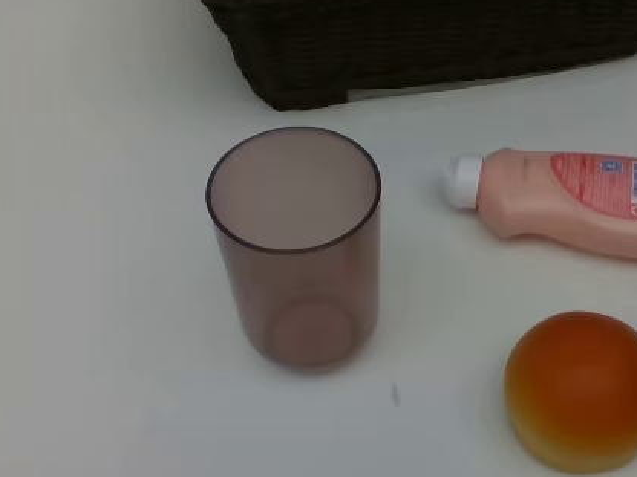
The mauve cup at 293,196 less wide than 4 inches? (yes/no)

Yes

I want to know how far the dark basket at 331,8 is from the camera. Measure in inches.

Around 18 inches

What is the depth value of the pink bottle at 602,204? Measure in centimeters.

Around 45 centimeters

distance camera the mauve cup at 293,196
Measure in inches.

Around 15 inches

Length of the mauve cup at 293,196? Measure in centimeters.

Around 11 centimeters

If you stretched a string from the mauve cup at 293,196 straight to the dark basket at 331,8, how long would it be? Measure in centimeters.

Around 13 centimeters

